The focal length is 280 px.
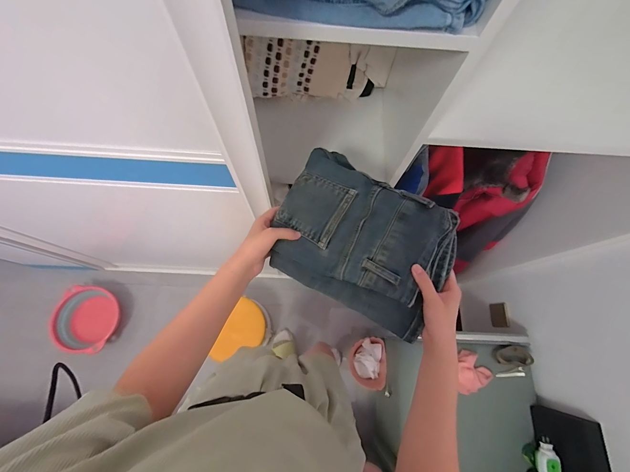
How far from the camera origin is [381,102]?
0.729 metres

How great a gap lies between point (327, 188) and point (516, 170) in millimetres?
583

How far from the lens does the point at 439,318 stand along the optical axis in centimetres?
38.8

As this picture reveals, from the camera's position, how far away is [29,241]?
110.0 centimetres

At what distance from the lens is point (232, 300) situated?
0.400 m

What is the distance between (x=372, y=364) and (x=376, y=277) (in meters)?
0.876

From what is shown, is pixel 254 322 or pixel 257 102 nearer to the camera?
pixel 257 102

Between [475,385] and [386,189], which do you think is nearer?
[386,189]

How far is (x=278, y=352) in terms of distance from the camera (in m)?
1.251

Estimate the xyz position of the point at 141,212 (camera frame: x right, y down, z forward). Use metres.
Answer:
(-0.848, -0.114, 1.378)

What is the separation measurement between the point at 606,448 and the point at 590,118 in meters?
0.819

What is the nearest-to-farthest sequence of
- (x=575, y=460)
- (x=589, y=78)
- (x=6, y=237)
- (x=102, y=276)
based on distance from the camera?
(x=589, y=78), (x=575, y=460), (x=6, y=237), (x=102, y=276)

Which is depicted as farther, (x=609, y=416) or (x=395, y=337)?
(x=395, y=337)

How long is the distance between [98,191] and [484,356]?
5.140ft

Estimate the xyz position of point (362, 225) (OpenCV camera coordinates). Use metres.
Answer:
(0.075, -0.017, 0.442)

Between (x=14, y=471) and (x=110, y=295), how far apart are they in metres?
1.352

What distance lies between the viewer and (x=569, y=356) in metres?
0.861

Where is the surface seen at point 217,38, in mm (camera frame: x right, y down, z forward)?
(-81, -165, 234)

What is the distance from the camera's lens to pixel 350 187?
0.470 meters

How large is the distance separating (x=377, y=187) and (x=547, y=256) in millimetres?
722

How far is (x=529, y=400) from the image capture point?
0.849 meters

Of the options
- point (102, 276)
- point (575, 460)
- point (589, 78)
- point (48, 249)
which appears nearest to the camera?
point (589, 78)

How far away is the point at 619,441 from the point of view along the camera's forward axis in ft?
2.291
